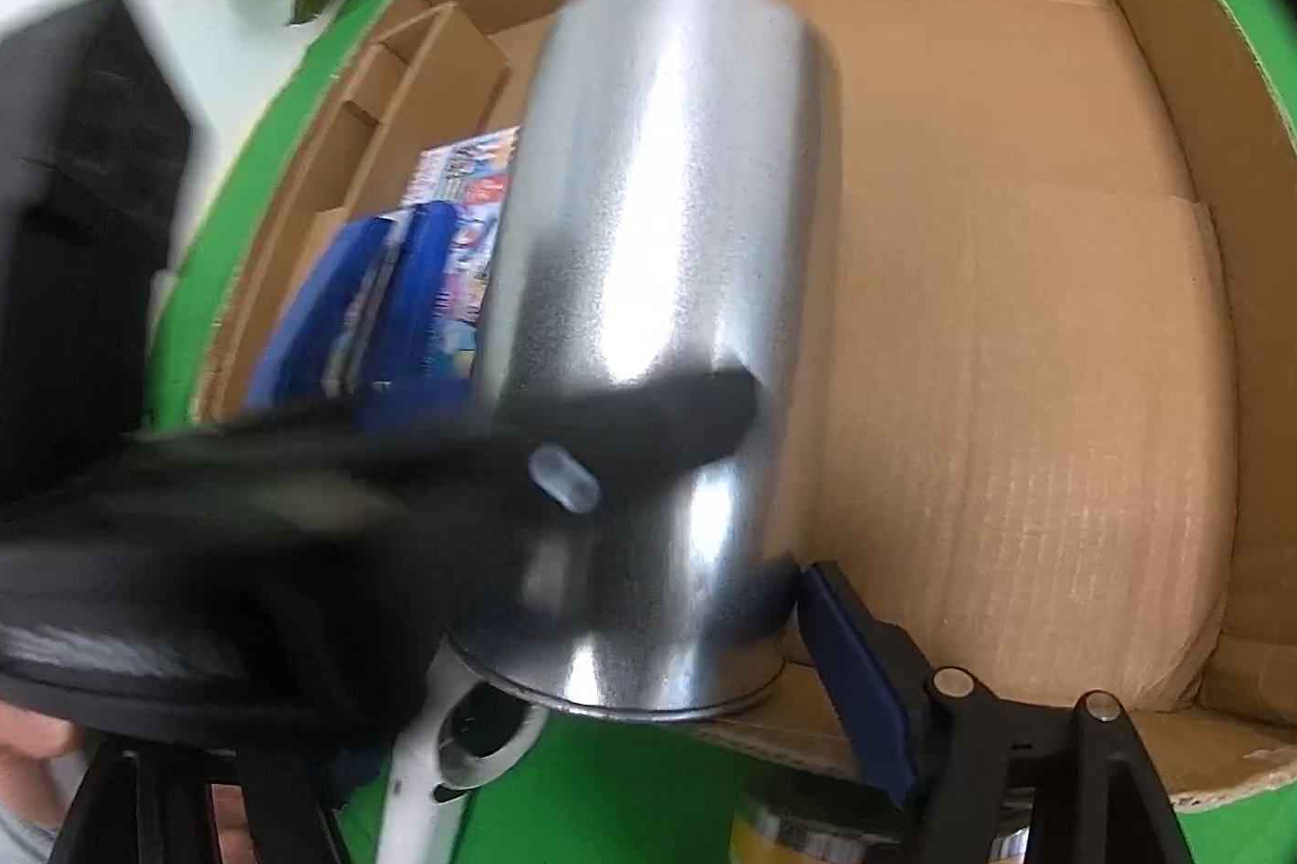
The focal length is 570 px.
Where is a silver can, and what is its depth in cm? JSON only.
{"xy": [664, 233], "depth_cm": 9.6}
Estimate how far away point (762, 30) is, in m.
0.10
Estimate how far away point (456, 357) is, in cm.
20.6
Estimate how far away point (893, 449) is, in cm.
15.2
